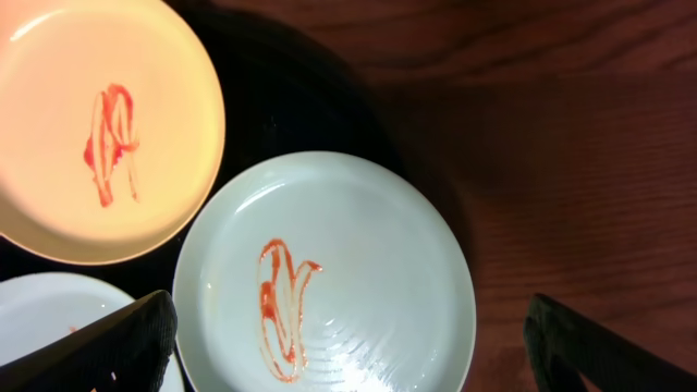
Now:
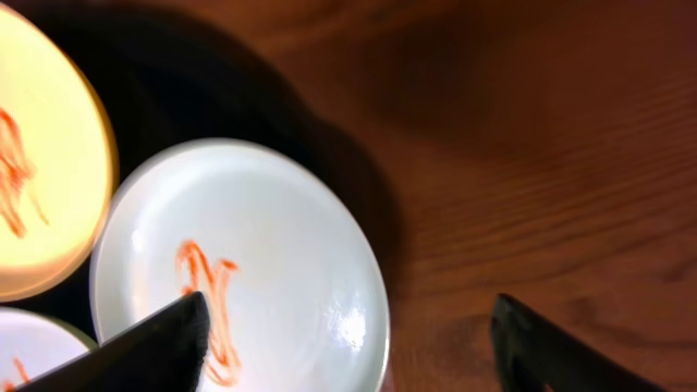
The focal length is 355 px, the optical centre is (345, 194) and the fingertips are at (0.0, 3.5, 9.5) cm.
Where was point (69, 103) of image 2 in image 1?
[188, 93]
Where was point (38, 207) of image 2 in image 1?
[132, 182]
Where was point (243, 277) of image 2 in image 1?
[324, 277]
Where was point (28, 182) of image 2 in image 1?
[128, 155]
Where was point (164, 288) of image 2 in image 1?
[242, 278]
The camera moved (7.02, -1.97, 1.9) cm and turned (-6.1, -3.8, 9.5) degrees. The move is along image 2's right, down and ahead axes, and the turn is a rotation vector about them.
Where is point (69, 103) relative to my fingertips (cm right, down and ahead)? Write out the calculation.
In image 1: (188, 93)
Lens distortion: small
Corrected for the turn = (188, 93) rotated by (6.1, 3.8, -9.5) degrees = (193, 80)
Shift in x = 193 - 69 = 124 px
Pixels from centre = 193 - 345 = -152 px
Depth = (focal length · move right - pixels from centre · move ahead) / shift = (355 · 7.02 - (-152) · 1.9) / 124 = (2492.1 - (-288.8)) / 124 = 2780.9 / 124 = 22.4 cm
Right of the camera ≈ -17.7 cm
Down from the camera ≈ -5.8 cm
Offset = (right, down, depth) - fingertips = (-17.7, -5.8, 22.4) - (0.0, 3.5, 9.5) = (-17.7, -9.3, 12.9) cm
Would the fingertips close on that exact spot? no
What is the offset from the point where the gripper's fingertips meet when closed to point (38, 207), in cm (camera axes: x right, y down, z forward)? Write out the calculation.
In image 1: (132, 182)
Lens distortion: small
Corrected for the turn = (132, 182) rotated by (6.1, 3.8, -9.5) degrees = (160, 178)
Shift in x = 160 - 38 = 122 px
Pixels from centre = 160 - 345 = -185 px
Depth = (focal length · move right - pixels from centre · move ahead) / shift = (355 · 7.02 - (-185) · 1.9) / 122 = (2492.1 - (-351.5)) / 122 = 2843.6 / 122 = 23.3 cm
Right of the camera ≈ -20.4 cm
Down from the camera ≈ 0.9 cm
Offset = (right, down, depth) - fingertips = (-20.4, 0.9, 23.3) - (0.0, 3.5, 9.5) = (-20.4, -2.6, 13.8) cm
Would the fingertips close on that exact spot? no
